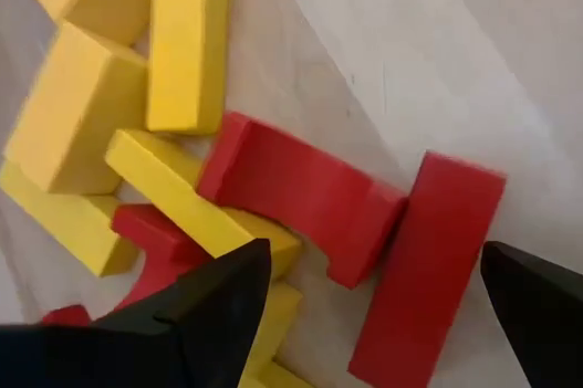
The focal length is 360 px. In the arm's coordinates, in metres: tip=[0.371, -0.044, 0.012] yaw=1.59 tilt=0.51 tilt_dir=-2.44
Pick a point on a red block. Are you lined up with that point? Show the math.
Red block: at (458, 189)
Where the gripper would land: (381, 252)
Offset right in the image ≈ 0.022 m
Offset up in the image ≈ 0.019 m
Image right, in the arm's axes = (cos(yaw), sin(yaw)) = (cos(1.59), sin(1.59)) = (-0.019, 1.000)
Image up, in the arm's axes = (-sin(yaw), cos(yaw)) = (-1.000, -0.019)
Move = offset right × image right + offset up × image up = 0.022 × (-0.019, 1.000) + 0.019 × (-1.000, -0.019) = (-0.019, 0.022) m
New position = tip + move = (0.371, -0.044) + (-0.019, 0.022) = (0.352, -0.022) m
Distance to move = √((-0.019)² + 0.022²) = 0.029 m
Lined up (within 0.02 m)? 0.029 ≥ 0.02, so no
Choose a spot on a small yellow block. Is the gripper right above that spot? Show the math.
Small yellow block: at (153, 165)
Where the gripper would land: (381, 252)
Offset right in the image ≈ -0.080 m
Offset up in the image ≈ 0.028 m
Image right, in the arm's axes = (cos(yaw), sin(yaw)) = (cos(1.59), sin(1.59)) = (-0.019, 1.000)
Image up, in the arm's axes = (-sin(yaw), cos(yaw)) = (-1.000, -0.019)
Move = offset right × image right + offset up × image up = -0.080 × (-0.019, 1.000) + 0.028 × (-1.000, -0.019) = (-0.026, -0.081) m
New position = tip + move = (0.371, -0.044) + (-0.026, -0.081) = (0.345, -0.125) m
Distance to move = √((-0.026)² + (-0.081)²) = 0.085 m
Lined up (within 0.02 m)? 0.085 ≥ 0.02, so no
